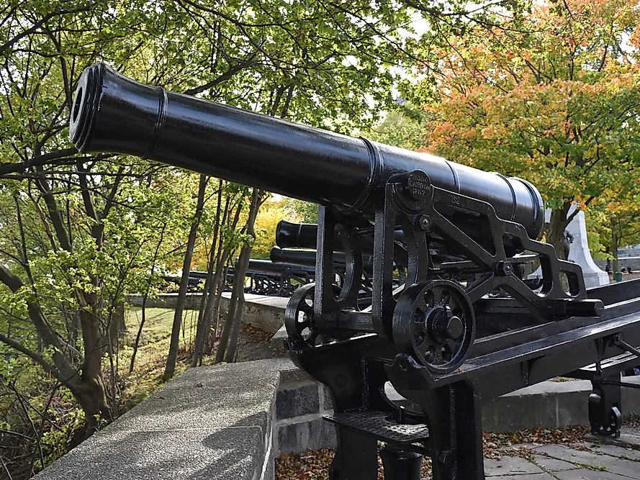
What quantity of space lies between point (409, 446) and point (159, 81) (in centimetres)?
478

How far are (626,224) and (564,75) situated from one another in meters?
21.5

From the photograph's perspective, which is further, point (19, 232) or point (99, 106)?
point (19, 232)

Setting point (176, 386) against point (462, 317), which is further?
point (176, 386)

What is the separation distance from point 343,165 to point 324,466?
2471mm

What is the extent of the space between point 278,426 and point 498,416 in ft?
6.93

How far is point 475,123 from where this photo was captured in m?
11.3

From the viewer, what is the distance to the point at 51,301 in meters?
6.54

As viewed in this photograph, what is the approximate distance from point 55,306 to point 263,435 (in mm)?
5807

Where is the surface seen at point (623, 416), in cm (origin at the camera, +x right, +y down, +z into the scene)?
(307, 178, 600)

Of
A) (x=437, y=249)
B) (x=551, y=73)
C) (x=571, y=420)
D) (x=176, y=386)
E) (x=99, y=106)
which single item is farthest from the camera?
(x=551, y=73)

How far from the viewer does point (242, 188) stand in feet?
19.5

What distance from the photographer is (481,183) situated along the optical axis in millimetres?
3272

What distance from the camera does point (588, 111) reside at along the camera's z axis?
9854mm

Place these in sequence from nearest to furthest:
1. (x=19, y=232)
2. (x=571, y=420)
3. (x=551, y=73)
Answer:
(x=571, y=420)
(x=19, y=232)
(x=551, y=73)

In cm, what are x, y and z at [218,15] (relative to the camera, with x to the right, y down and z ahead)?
(-83, -183, 484)

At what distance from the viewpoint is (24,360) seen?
312 inches

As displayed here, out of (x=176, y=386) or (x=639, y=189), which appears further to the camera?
(x=639, y=189)

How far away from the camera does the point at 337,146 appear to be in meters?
2.67

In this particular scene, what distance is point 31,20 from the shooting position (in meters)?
4.79

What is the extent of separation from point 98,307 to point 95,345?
518mm

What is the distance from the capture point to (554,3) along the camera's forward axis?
6322 mm

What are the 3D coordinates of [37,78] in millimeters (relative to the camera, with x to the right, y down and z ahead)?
(-3053, -1748, 6397)
